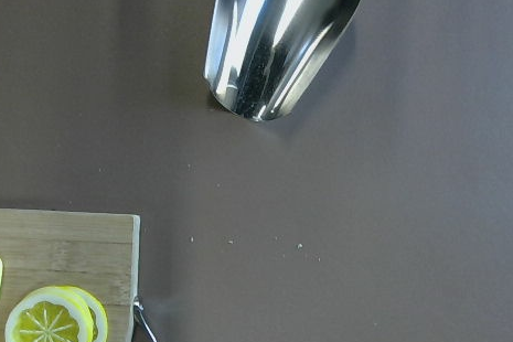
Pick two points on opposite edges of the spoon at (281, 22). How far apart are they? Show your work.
Actual span ≈ 9.1 cm
Edge pixels: (214, 9), (341, 35)
Span in the image = √((341 - 214)² + (35 - 9)²) = 130 px
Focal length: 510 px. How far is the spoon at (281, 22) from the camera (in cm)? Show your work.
Depth = focal length × actual span / span in the image = 510 × 9.1 / 130 = 35.7 cm
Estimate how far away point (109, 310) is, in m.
0.368
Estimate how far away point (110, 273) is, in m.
0.368
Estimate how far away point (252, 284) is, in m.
0.383
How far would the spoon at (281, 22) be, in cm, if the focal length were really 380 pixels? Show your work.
Depth = focal length × actual span / span in the image = 380 × 9.1 / 130 = 26.6 cm
